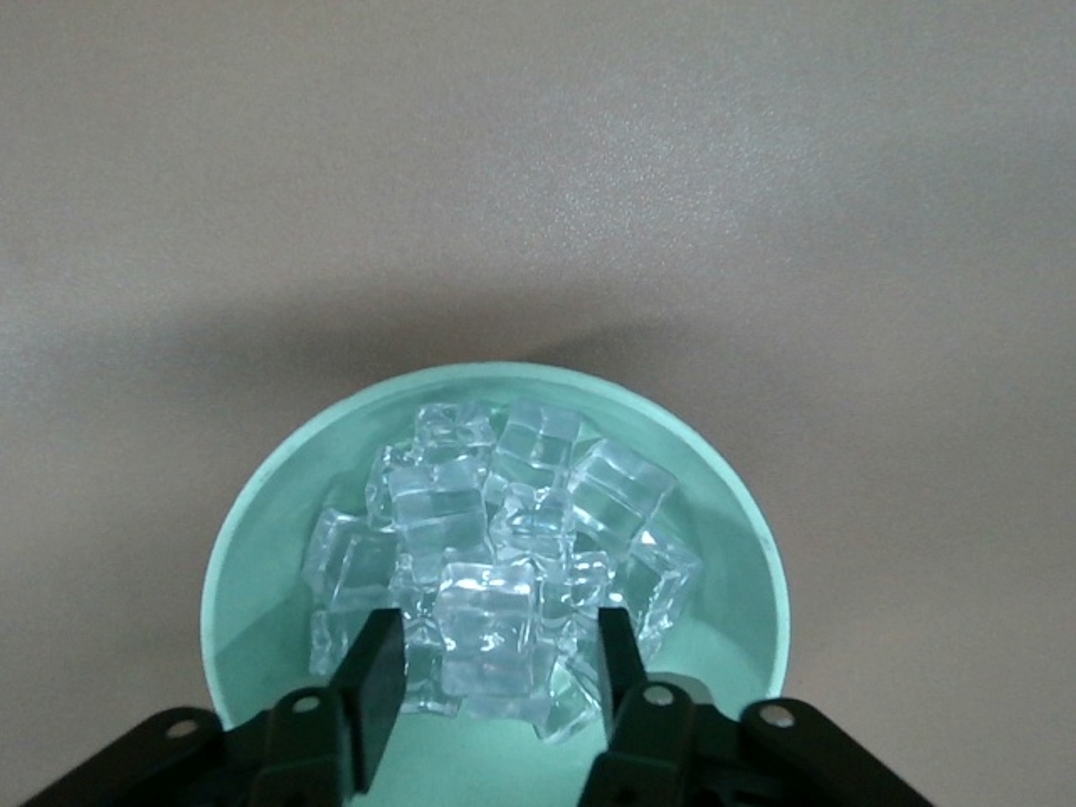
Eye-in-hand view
### How wide does the hand have to open to take the ice at (617, 488)?
(A) 1.8 in
(B) 3.5 in
(C) 0.9 in
(D) 0.5 in
C

### What's the range from the camera to the ice at (617, 488)?
(A) 13.5 in
(B) 3.3 in
(C) 6.6 in
C

